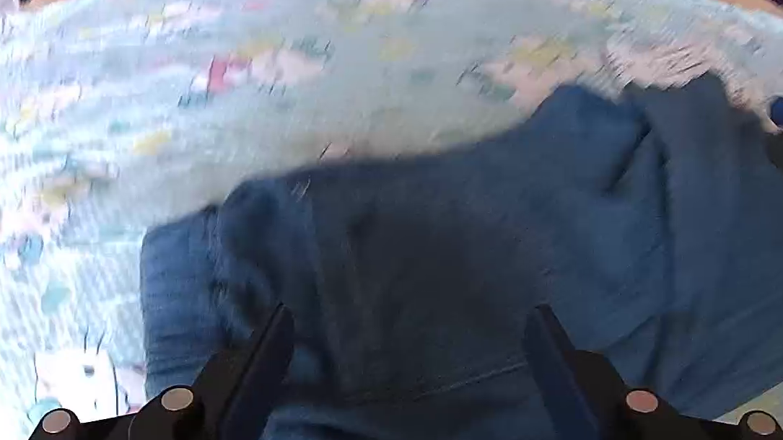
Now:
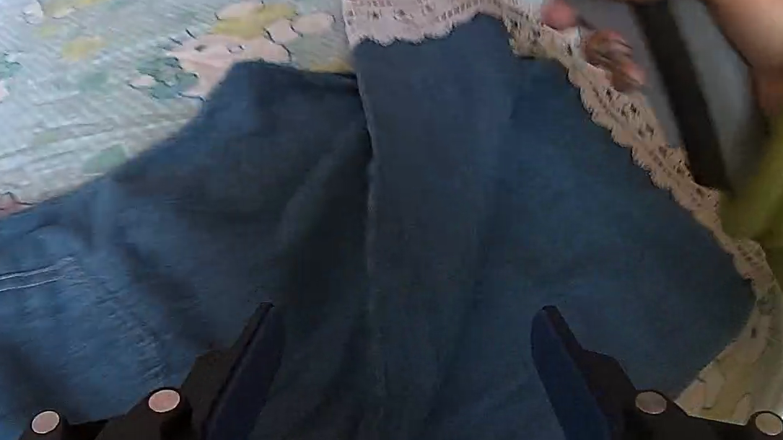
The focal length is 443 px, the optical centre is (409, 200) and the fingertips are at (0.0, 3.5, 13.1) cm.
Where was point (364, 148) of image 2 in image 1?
[654, 157]
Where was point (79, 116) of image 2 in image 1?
[414, 101]
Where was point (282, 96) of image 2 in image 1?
[594, 114]
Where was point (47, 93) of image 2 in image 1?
[373, 78]
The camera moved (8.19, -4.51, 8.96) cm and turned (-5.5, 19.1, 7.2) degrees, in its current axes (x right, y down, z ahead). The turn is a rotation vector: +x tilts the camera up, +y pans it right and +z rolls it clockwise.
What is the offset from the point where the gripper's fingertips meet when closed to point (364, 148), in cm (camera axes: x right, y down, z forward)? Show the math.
Match in image 1: (654, 157)
Lens distortion: too large to triangulate
Depth by eye ≈ 20.0 cm
Right of the camera = (x - centre x) × depth / focal length = (364 - 409) × 20.0 / 443 = -2.0 cm
Down from the camera = (y - centre y) × depth / focal length = (148 - 200) × 20.0 / 443 = -2.3 cm
Offset = (right, down, depth) - fingertips = (-2.0, -2.3, 20.0) - (0.0, 3.5, 13.1) = (-2.0, -5.8, 6.9) cm
Between the fingers? no
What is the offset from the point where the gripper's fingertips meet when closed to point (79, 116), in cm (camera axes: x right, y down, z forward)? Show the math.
Match in image 1: (414, 101)
Lens distortion: too large to triangulate
Depth by eye ≈ 19.5 cm
Right of the camera ≈ -18.6 cm
Down from the camera ≈ -4.7 cm
Offset = (right, down, depth) - fingertips = (-18.6, -4.7, 19.5) - (0.0, 3.5, 13.1) = (-18.6, -8.2, 6.4) cm
Between the fingers? no
